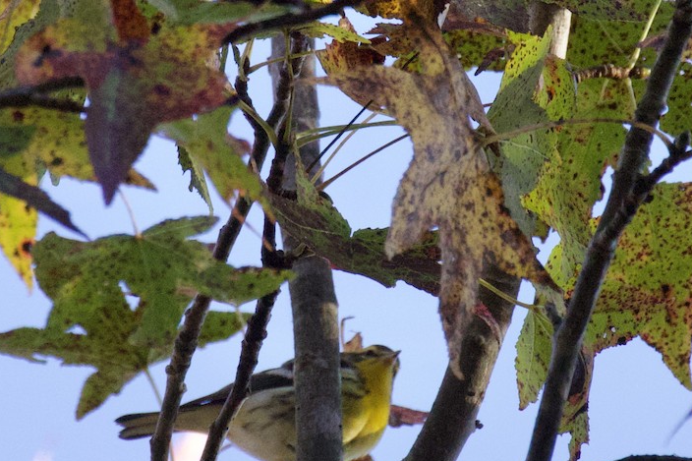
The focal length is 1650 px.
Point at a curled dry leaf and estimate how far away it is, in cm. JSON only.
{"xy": [445, 176], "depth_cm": 58.9}
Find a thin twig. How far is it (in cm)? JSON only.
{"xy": [243, 361], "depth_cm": 74.2}
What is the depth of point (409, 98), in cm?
60.8
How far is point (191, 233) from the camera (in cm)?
60.9
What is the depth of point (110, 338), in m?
0.685
